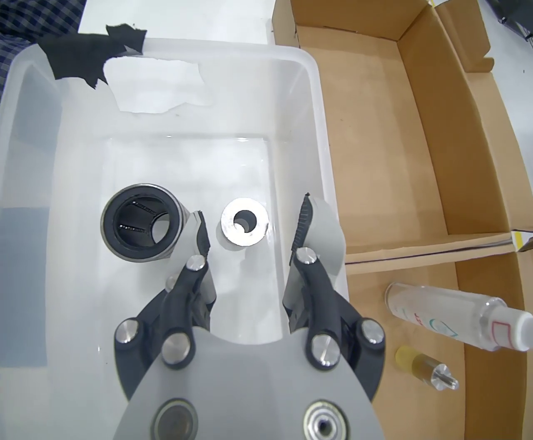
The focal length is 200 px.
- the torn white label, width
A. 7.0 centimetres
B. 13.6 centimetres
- A
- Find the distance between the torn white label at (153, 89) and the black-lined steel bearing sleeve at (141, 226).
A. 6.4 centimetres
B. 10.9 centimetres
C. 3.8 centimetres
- B
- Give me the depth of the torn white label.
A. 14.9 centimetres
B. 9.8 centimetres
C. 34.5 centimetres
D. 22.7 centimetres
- A
